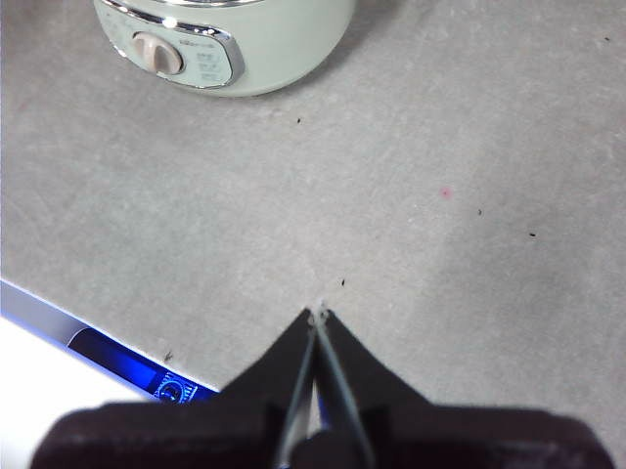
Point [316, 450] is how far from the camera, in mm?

It's about 73 mm away.

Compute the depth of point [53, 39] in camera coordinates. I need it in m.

0.446 m or so.

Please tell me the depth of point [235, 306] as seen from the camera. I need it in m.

0.395 m or so.

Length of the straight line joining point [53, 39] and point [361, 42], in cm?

I get 31.4 cm.

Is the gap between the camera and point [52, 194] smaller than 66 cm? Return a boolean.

true

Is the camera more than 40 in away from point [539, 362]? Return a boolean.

false

